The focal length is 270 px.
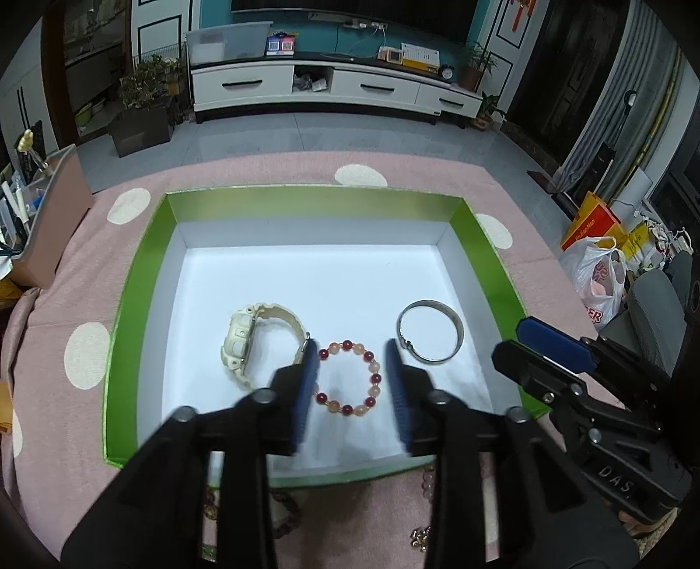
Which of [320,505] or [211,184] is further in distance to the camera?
[211,184]

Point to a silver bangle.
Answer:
[431,331]

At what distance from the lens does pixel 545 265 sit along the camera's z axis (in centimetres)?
32.3

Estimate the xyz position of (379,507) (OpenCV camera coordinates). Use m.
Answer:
(0.021, 0.164, 0.139)

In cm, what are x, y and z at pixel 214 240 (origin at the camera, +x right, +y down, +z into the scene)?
(-12.9, -3.5, 23.3)

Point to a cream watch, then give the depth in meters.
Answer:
(258, 342), 0.197 meters

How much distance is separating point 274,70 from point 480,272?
1.59 metres

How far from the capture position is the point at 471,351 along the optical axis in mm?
221

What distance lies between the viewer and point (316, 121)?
1418 mm

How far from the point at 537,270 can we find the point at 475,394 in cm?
22.2

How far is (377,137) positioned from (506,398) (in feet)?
5.04

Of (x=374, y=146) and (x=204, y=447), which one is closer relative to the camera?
(x=204, y=447)

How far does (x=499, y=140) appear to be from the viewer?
77.59 inches

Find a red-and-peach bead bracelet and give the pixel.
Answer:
(350,379)

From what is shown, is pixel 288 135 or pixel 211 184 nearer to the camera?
pixel 211 184

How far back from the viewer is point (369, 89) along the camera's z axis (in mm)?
1398

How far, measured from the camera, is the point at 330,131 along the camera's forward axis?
1.37 meters

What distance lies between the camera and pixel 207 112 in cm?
124.4

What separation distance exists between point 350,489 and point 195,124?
1.85 metres

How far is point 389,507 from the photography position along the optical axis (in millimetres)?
139
